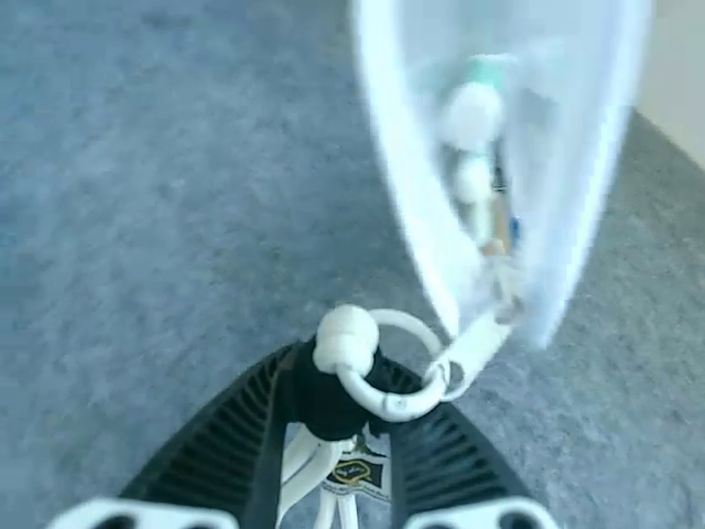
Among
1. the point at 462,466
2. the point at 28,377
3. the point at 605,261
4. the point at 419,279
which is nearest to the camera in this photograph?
the point at 462,466

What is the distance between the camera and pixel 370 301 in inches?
9.98

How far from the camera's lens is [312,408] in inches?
4.26

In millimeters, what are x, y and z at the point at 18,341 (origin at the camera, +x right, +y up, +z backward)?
(-139, -31, -199)

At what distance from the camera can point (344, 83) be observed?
13.76 inches

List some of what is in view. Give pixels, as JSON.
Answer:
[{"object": "pouch", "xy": [502, 164]}]

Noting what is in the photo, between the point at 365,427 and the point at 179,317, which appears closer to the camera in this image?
the point at 365,427

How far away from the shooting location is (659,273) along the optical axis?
12.83 inches

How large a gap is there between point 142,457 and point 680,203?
391mm

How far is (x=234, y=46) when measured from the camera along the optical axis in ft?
1.117

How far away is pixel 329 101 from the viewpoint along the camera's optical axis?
0.334 m

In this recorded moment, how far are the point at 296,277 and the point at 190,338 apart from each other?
0.194ft

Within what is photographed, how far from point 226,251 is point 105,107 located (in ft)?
0.383

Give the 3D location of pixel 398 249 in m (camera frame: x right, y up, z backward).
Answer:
(0.018, 0.009, -0.278)

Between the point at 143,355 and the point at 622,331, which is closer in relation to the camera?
the point at 143,355

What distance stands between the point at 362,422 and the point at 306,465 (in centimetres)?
2.1

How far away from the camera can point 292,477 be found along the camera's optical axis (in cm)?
11.9

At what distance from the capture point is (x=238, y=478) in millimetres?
83
